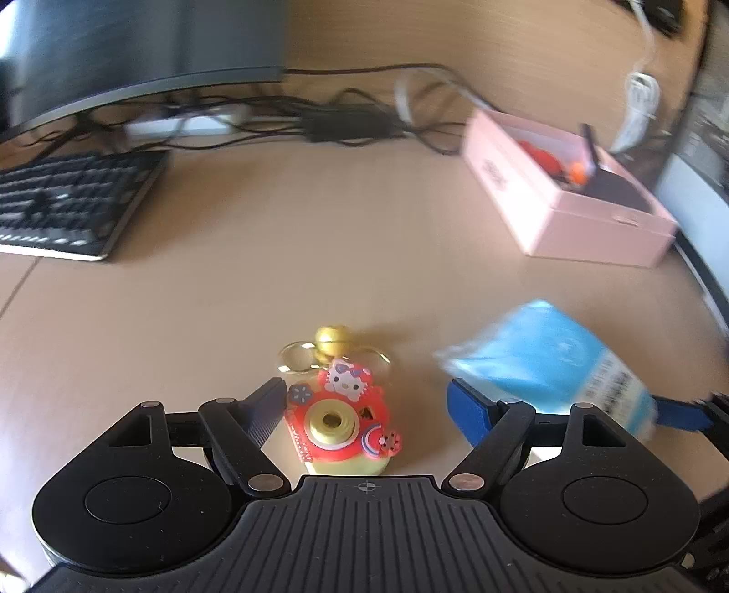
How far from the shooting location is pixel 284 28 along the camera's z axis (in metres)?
0.239

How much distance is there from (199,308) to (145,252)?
0.089 meters

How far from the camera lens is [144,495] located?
0.164 ft

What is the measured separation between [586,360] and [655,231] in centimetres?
24.1

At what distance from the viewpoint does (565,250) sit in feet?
0.884

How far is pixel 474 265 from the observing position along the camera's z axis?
0.849 feet

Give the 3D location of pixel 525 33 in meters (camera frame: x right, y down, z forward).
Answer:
(0.212, -0.362, 0.313)

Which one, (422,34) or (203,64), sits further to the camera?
(422,34)

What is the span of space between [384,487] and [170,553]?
4.3cm

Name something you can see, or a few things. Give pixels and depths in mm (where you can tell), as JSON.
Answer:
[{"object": "white cable", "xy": [638, 105]}, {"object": "black keyboard", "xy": [69, 205]}, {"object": "monitor", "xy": [137, 50]}, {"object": "power strip", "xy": [192, 123], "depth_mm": 370}]

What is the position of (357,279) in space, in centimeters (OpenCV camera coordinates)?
(-0.7, -1.7, 23.6)

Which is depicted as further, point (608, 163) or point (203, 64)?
point (608, 163)

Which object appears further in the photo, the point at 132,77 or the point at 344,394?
the point at 132,77

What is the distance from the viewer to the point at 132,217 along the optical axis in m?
0.261

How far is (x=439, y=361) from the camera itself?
20.0 cm

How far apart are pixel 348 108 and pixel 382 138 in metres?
0.058

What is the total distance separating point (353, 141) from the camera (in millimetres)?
385

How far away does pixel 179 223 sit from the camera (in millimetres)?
261
